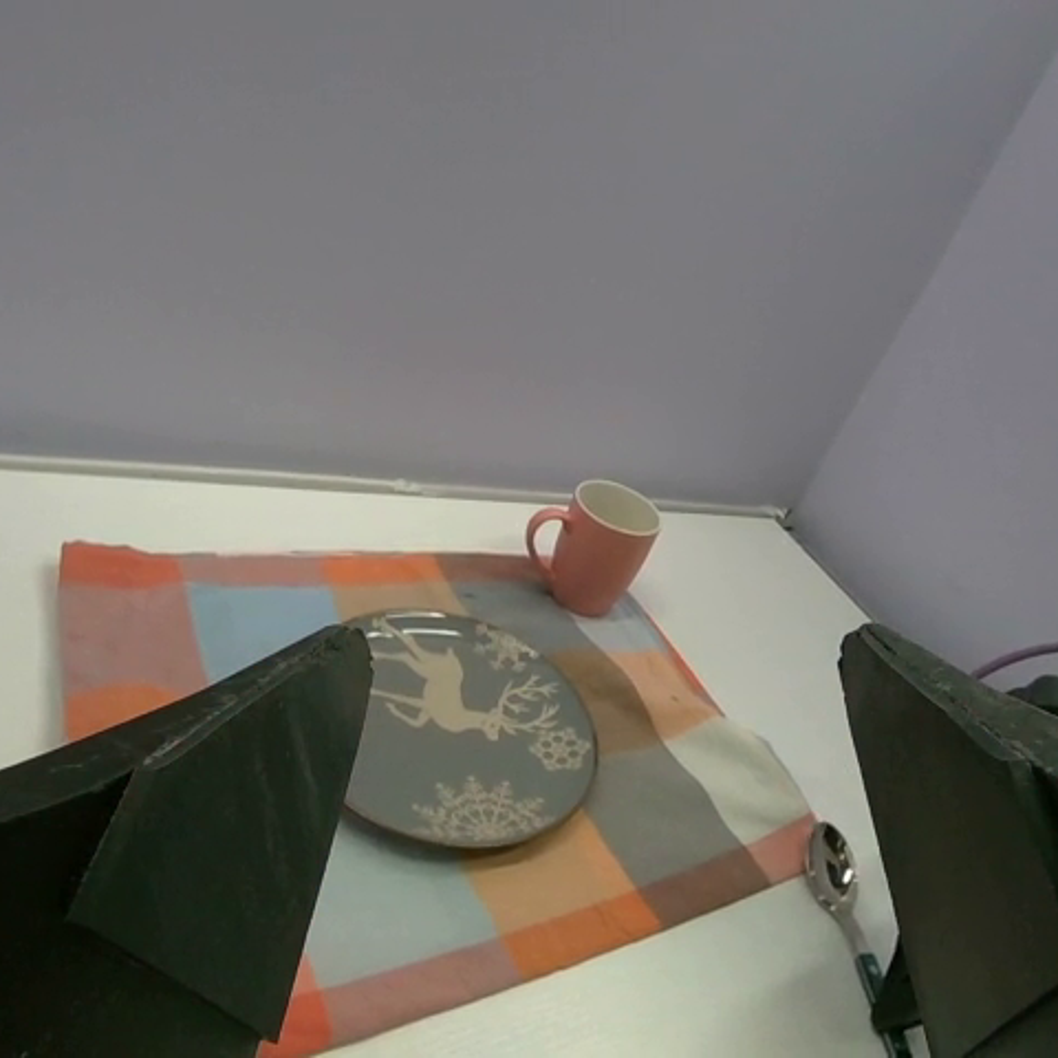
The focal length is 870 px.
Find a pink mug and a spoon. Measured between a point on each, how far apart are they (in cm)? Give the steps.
Pink mug: at (611, 519), depth ≈ 78.7 cm
Spoon: at (832, 871), depth ≈ 62.1 cm
Gap across the image ≈ 30.7 cm
Depth gap = 78.7 - 62.1 = 16.6 cm
Total distance = √(gap across the image² + depth gap²) = √(30.7² + 16.6²) = 34.9 cm
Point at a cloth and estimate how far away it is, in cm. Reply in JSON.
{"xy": [693, 821], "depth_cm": 62.0}
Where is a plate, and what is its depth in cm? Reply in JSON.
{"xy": [479, 750], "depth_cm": 58.9}
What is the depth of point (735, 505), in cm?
111.1
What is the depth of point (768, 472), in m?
1.116
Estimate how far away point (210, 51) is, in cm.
57.3
